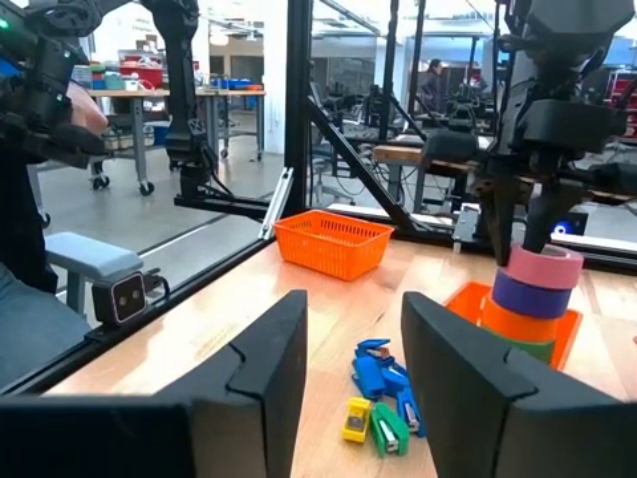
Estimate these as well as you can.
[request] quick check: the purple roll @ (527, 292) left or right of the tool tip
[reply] right
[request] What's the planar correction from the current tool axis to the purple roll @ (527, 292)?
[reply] right: 6.0 in / down: 4.0 in
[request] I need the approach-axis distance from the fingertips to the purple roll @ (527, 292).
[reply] 8.2 in
